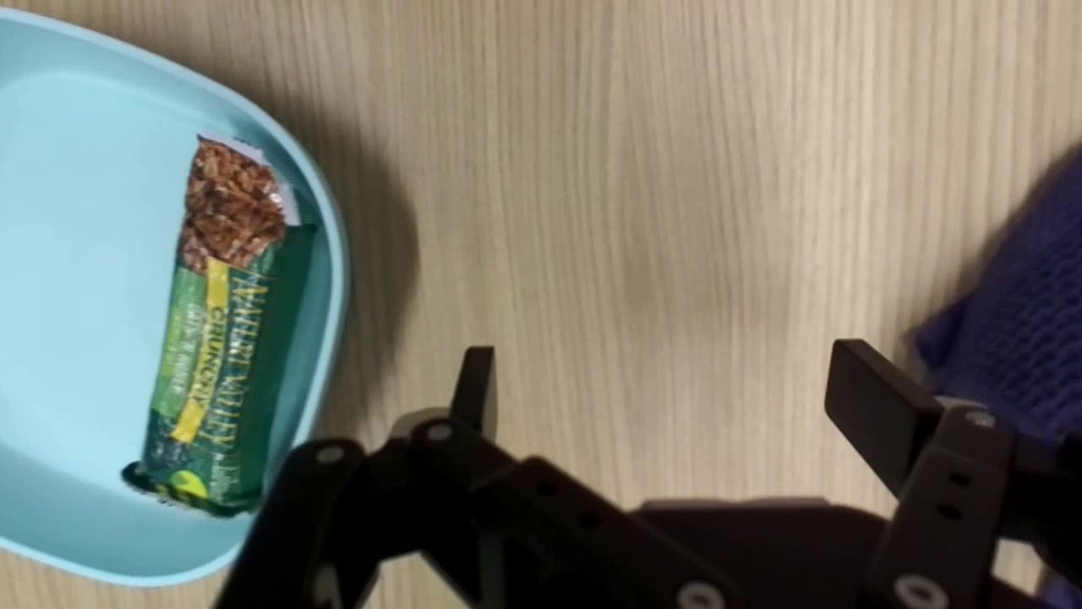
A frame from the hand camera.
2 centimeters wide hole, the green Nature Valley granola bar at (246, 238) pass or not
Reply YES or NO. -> NO
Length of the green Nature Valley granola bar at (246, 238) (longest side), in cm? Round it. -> 13
